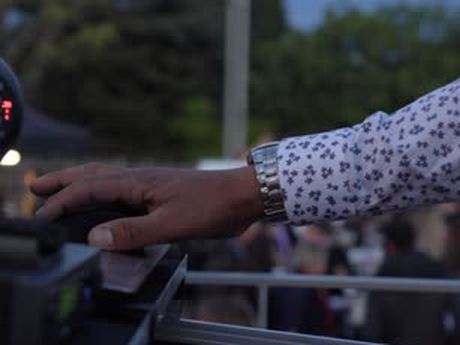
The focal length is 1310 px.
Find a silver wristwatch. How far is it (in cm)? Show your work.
Location: (268, 180)
Edge pixels: (262, 144), (276, 221)
Span in pixels = sqrt((276 - 262)^2 + (221 - 144)^2) = 78 px
True span ≈ 7.1 cm
Distance = focal length * true span / span in pixels = 1310 * 7.1 / 78 = 119.2 cm
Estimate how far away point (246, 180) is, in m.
1.19
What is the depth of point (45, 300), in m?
0.85
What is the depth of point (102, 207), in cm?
115.3
